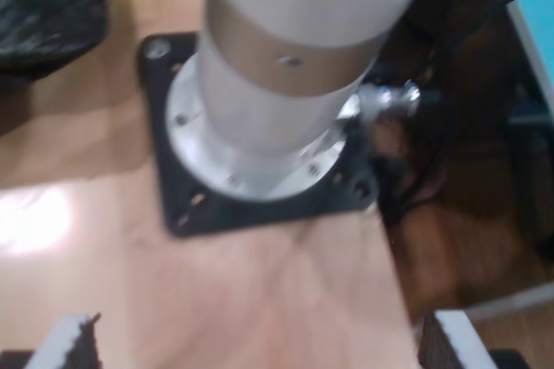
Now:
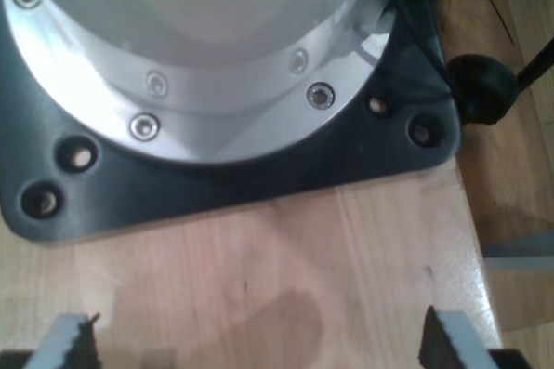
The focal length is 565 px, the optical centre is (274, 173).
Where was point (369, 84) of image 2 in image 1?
[335, 165]
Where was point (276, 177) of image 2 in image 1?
[291, 209]
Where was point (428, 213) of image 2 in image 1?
[364, 229]
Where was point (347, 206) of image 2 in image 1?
[324, 226]
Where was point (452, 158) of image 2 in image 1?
[374, 202]
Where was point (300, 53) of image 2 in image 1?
[305, 151]
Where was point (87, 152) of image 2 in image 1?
[201, 195]
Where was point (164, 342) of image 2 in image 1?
[238, 287]
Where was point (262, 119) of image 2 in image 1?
[287, 179]
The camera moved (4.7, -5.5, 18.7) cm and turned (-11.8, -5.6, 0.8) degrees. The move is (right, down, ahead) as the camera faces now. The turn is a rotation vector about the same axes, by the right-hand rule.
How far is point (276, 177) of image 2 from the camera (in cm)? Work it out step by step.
Match in image 1: (291, 209)
Lens distortion: small
Corrected for the turn = (291, 209) rotated by (11.8, 5.6, -0.8) degrees = (347, 91)
Disparity in y = 91 - 177 = -86 px
Pixels from centre = 91 - 173 = -82 px
Depth = (focal length * move down - pixels from centre * move ahead) / disparity = (565 * (-5.5) - (-82) * 18.7) / (-86) = (-3107.5 - (-1533.4)) / (-86) = -1574.1 / (-86) = 18.3 cm
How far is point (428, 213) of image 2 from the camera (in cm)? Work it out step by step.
Match in image 1: (364, 229)
Lens distortion: small
Corrected for the turn = (364, 229) rotated by (11.8, 5.6, -0.8) degrees = (422, 110)
Disparity in y = 110 - 213 = -103 px
Pixels from centre = 110 - 173 = -63 px
Depth = (focal length * move down - pixels from centre * move ahead) / disparity = (565 * (-5.5) - (-63) * 18.7) / (-103) = (-3107.5 - (-1178.1)) / (-103) = -1929.4 / (-103) = 18.7 cm
